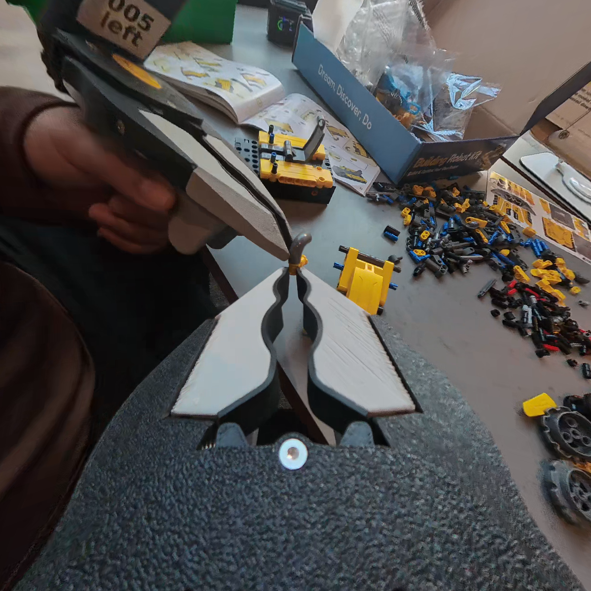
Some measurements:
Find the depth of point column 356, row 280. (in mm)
191 millimetres
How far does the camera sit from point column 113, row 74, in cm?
12.1 centimetres
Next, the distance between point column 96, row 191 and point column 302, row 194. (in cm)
17.6 centimetres
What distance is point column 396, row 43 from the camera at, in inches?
12.4 inches
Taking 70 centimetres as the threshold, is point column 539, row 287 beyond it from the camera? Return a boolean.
false
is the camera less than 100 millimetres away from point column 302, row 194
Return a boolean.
false
